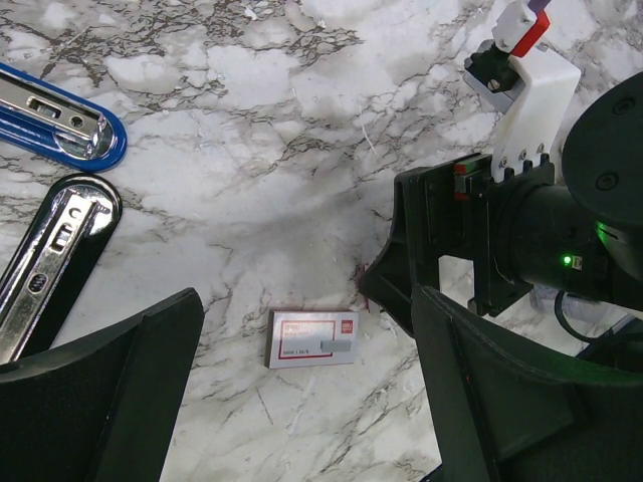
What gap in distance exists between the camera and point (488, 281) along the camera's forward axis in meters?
0.221

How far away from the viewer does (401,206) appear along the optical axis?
215mm

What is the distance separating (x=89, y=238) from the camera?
0.208 m

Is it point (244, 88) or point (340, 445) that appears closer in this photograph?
point (244, 88)

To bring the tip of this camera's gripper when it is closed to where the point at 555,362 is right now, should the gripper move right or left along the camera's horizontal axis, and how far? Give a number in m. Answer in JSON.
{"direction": "right", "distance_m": 0.052}

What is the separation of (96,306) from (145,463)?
0.487 feet

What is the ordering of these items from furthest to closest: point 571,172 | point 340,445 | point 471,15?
point 471,15, point 340,445, point 571,172

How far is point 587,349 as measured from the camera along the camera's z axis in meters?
0.482

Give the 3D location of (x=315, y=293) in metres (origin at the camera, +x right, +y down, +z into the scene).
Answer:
(-0.007, 0.035, 0.292)

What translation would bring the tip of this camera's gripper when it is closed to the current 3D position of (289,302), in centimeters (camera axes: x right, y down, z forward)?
(-1.8, 2.2, 13.2)

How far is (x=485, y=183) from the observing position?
0.205 meters

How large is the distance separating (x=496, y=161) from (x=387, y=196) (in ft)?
0.399

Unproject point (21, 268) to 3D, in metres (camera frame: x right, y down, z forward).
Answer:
(-0.152, 0.011, 0.195)

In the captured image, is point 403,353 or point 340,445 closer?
point 340,445

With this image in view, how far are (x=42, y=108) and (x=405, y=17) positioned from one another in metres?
0.277

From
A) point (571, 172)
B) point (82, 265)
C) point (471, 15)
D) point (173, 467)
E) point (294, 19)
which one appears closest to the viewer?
point (571, 172)

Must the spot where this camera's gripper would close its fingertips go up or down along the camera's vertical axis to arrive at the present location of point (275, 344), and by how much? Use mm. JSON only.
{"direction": "down", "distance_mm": 48}

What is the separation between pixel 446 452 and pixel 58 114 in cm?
21.8

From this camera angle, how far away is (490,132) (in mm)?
384

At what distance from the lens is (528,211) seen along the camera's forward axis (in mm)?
207

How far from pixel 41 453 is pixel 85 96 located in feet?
0.689

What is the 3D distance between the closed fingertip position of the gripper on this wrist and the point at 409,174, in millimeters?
92

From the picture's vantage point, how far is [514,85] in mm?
199

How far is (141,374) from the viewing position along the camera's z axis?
9.9 cm

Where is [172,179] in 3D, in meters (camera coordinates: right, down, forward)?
(-0.094, -0.041, 0.240)

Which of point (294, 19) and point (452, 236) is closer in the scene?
point (452, 236)

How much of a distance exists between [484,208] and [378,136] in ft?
0.444
